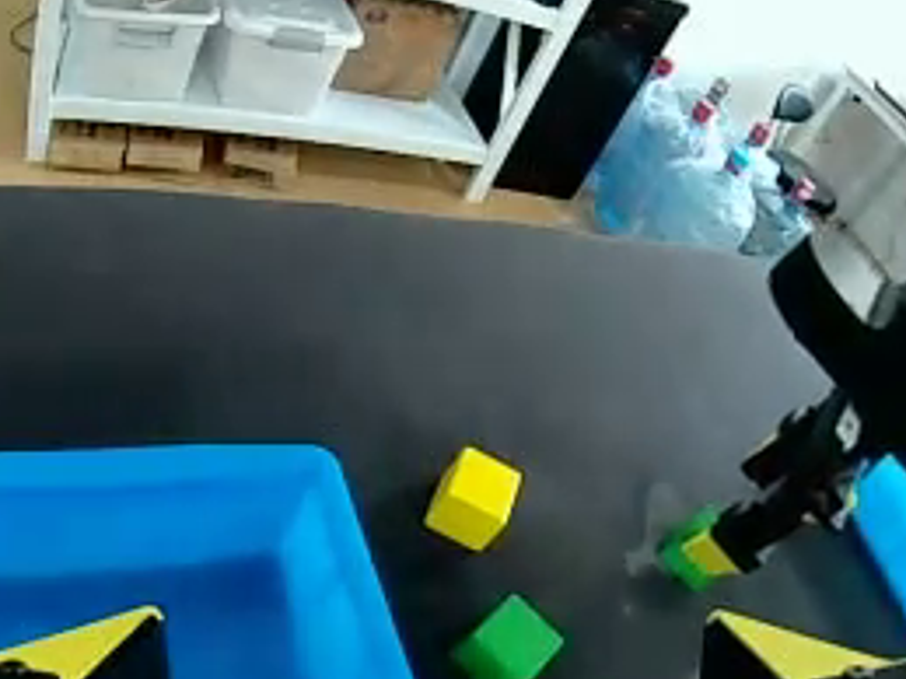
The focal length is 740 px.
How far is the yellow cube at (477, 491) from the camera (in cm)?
33.0
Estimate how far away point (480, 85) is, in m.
1.856
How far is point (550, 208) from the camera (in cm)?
203.1
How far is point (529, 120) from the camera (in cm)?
182.6
